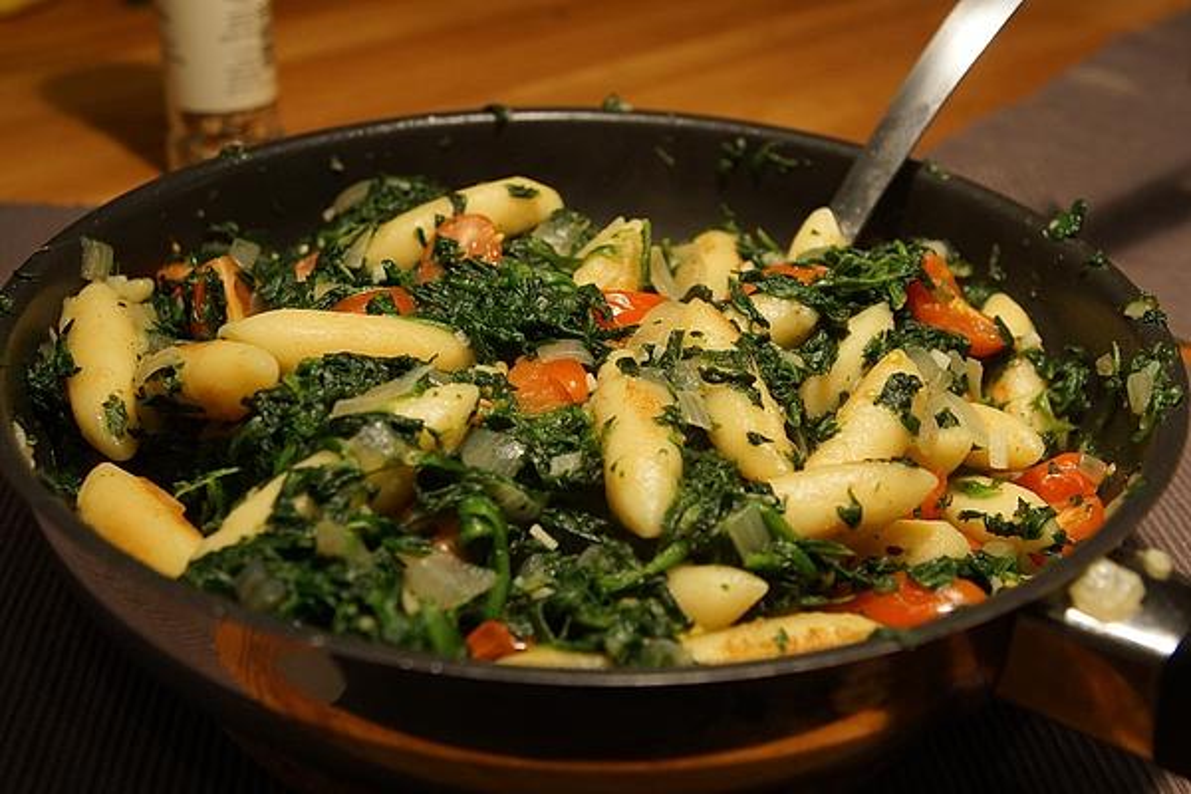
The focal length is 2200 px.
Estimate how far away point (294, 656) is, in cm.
39.2
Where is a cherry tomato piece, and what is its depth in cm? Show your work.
Location: (914, 602)
Opposite edges: (840, 610), (987, 596)
Span in pixels = √((987 - 840)² + (610 - 596)²) = 148 px
Real span ≈ 3.0 cm
Distance from the camera = focal length × real span / span in pixels = 2200 × 3.0 / 148 = 44.6 cm
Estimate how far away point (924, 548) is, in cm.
47.8
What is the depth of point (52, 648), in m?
0.499
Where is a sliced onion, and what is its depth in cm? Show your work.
Location: (380, 394)
Opposite edges: (332, 417), (429, 370)
Span in pixels = √((429 - 332)² + (417 - 370)²) = 108 px
Real span ≈ 2.3 cm
Distance from the camera = focal length × real span / span in pixels = 2200 × 2.3 / 108 = 46.9 cm
